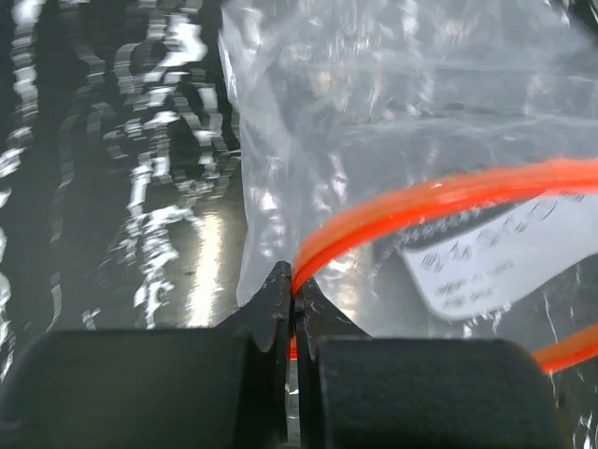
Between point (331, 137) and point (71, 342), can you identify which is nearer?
point (71, 342)

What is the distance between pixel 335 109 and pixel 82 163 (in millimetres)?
205

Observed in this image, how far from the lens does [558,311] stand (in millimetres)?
304

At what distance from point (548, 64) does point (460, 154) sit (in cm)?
10.7

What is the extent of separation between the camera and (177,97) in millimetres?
291

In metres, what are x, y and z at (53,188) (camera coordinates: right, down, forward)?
(-0.197, -0.031, 0.288)

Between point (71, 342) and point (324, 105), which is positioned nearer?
point (71, 342)

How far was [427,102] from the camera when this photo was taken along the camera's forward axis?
0.274 meters

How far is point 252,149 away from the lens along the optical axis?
0.941ft

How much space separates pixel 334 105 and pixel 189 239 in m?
0.155

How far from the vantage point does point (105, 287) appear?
29.0 cm

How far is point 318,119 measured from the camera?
0.896ft

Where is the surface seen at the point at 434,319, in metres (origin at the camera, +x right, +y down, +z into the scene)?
(0.111, 0.076, 0.300)

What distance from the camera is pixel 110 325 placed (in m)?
0.291

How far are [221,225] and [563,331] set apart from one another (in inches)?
11.79

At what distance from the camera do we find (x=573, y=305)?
304 mm

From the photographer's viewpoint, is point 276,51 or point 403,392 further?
point 276,51
